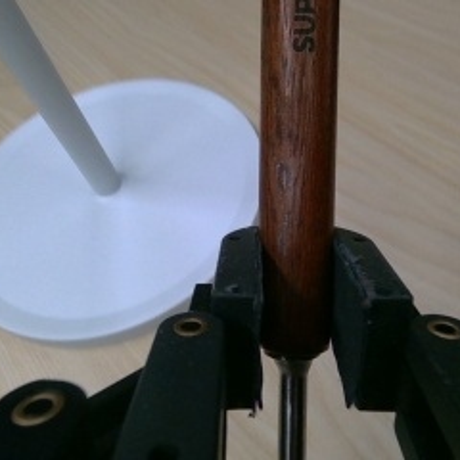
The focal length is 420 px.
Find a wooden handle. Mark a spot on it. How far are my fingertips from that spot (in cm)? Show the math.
Where the fingertips would meet: pixel (284, 261), depth ≈ 11.2 cm
Wooden handle: pixel (299, 23), depth ≈ 8.4 cm
Ahead = object depth - fingertip depth = 8.4 - 11.2 = -2.8 cm
Right of the fingertips ≈ 0.1 cm
Down from the fingertips ≈ -5.0 cm
Straight-line distance = sqrt(ahead^2 + right^2 + down^2) = sqrt((-2.8)^2 + 0.1^2 + (-5.0)^2) = 5.7 cm
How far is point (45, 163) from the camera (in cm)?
29.3
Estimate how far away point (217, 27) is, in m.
0.368
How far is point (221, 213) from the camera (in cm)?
25.0
